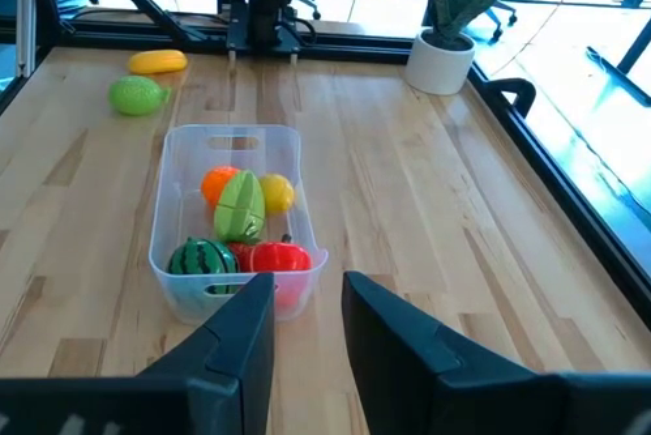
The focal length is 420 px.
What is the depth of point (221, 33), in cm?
77.2
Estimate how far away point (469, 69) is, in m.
0.74
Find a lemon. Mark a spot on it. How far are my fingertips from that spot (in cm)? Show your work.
Where the fingertips would meet: at (312, 289), depth ≈ 10.9 cm
Lemon: at (279, 191), depth ≈ 41.7 cm
Forward = object depth - fingertip depth = 41.7 - 10.9 = 30.8 cm
Right of the fingertips ≈ -0.2 cm
Down from the fingertips ≈ -4.4 cm
Distance = √(forward² + right² + down²) = √(30.8² + (-0.2)² + (-4.4)²) = 31.1 cm
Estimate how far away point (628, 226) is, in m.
0.49
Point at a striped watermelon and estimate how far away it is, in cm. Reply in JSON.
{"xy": [204, 256], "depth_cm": 34.1}
